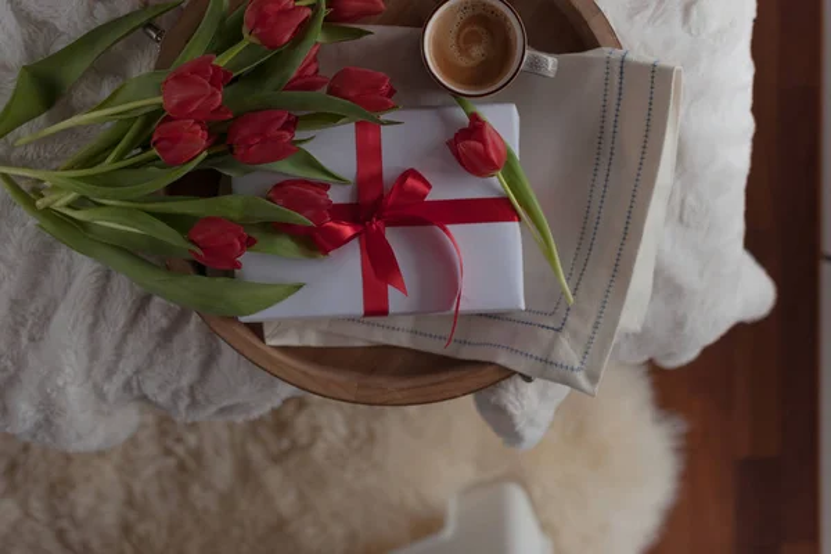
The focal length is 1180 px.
- Confirm or deny: the red ribbon bow is wider than 0.09 meters.
- Yes.
- Confirm or deny: the linen napkin at (576, 193) is wider than 0.5 meters.
- No.
- Camera distance of the linen napkin at (576, 193)?
- 0.958 meters.
